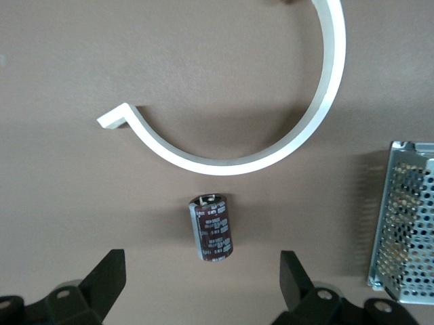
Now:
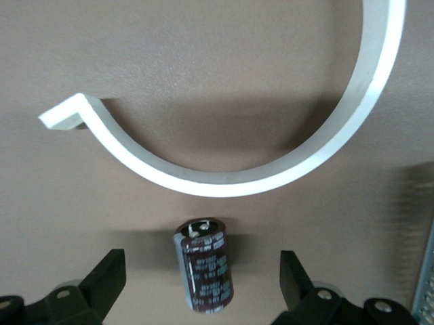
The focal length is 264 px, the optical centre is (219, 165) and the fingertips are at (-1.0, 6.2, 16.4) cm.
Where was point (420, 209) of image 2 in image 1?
[373, 186]
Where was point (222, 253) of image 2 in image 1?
[224, 217]
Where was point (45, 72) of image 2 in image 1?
[96, 87]
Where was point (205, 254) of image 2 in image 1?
[212, 216]
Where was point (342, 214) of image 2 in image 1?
[314, 190]
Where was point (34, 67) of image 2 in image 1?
[89, 84]
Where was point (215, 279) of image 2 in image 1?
[219, 236]
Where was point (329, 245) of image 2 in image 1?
[305, 215]
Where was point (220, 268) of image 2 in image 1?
[222, 227]
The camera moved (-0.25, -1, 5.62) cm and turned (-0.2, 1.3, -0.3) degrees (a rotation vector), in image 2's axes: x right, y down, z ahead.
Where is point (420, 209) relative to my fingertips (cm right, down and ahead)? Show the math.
Same point in image 1: (373, 186)
Lens distortion: small
With the camera's turn undone = (373, 186) rotated by (0.2, -1.3, 0.3) degrees = (365, 186)
Disparity in x = 365 - 420 = -55 px
Pixels from centre = 365 - 219 = 146 px
Depth = (focal length * move right - pixels from centre * move ahead) / disparity = (264 * (-0.25) - 146 * 5.62) / (-55) = (-66 - 820.52) / (-55) = -886.52 / (-55) = 16.1 cm
Right of the camera ~ 12.5 cm
Down from the camera ~ 2.7 cm
From the fingertips = (right, down, depth) - fingertips = (12.5, 2.7, 16.1) - (-1.0, 6.2, 16.4) = (13.5, -3.5, -0.3) cm
If I closed now, would that point be between the fingertips? no
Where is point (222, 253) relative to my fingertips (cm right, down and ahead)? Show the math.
Same point in image 1: (224, 217)
Lens distortion: small
With the camera's turn undone = (224, 217) rotated by (0.2, -1.3, 0.3) degrees = (218, 216)
Disparity in y = 216 - 253 = -37 px
Pixels from centre = 216 - 165 = 51 px
Depth = (focal length * move down - pixels from centre * move ahead) / disparity = (264 * (-1) - 51 * 5.62) / (-37) = (-264 - 286.62) / (-37) = -550.62 / (-37) = 14.9 cm
Right of the camera = (x - centre x) * depth / focal length = (222 - 219) * 14.9 / 264 = 0.2 cm
Down from the camera = (y - centre y) * depth / focal length = (253 - 165) * 14.9 / 264 = 5.0 cm
From the fingertips = (right, down, depth) - fingertips = (0.2, 5.0, 14.9) - (-1.0, 6.2, 16.4) = (1.2, -1.2, -1.5) cm
If I closed now, would that point be between the fingertips? maybe
